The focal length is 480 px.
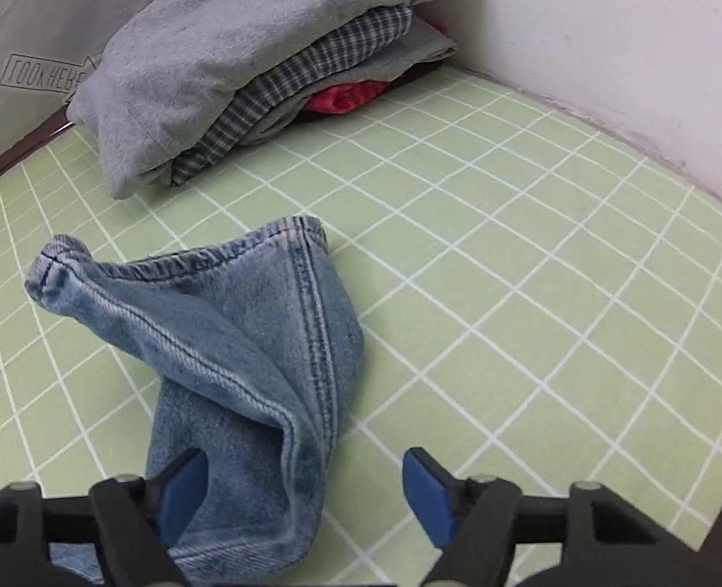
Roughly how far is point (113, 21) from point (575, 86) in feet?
1.660

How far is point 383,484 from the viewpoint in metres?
0.190

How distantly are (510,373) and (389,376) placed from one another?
0.059m

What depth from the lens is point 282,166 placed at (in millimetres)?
352

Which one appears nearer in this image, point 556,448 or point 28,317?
point 556,448

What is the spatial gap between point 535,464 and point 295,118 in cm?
33.7

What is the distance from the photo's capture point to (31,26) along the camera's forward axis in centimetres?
37.3

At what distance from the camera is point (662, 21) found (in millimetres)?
262

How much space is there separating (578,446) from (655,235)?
0.549ft

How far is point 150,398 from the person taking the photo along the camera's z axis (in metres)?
0.228

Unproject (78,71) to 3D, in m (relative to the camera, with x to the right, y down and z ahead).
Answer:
(-0.326, -0.276, 0.456)

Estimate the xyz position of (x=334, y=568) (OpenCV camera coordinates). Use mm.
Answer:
(-8, 108, 167)

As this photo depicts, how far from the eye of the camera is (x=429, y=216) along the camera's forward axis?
0.980 ft

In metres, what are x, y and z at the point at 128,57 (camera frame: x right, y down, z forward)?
(-0.177, -0.193, 0.316)

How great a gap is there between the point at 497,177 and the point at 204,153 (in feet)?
0.718

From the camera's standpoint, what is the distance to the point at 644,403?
20.2 centimetres

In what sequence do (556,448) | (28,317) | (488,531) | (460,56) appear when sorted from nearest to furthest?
(488,531)
(556,448)
(28,317)
(460,56)

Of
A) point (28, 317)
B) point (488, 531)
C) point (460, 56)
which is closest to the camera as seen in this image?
point (488, 531)

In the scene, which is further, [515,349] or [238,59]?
[238,59]

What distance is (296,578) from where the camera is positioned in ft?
0.519

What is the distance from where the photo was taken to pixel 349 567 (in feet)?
0.550

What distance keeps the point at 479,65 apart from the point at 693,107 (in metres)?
0.219

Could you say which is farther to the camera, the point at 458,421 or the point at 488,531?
the point at 458,421
